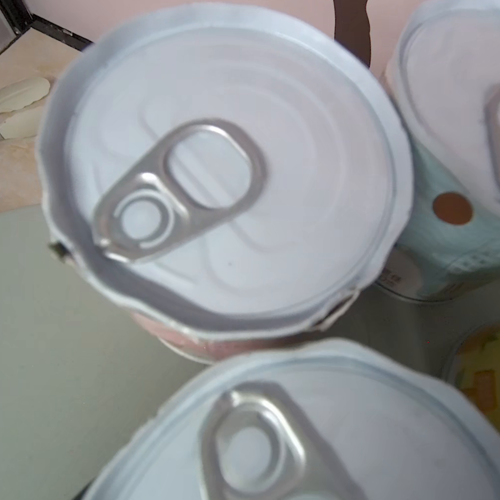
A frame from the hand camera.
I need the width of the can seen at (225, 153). 7.4 cm.
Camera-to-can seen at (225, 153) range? 6.8 cm.
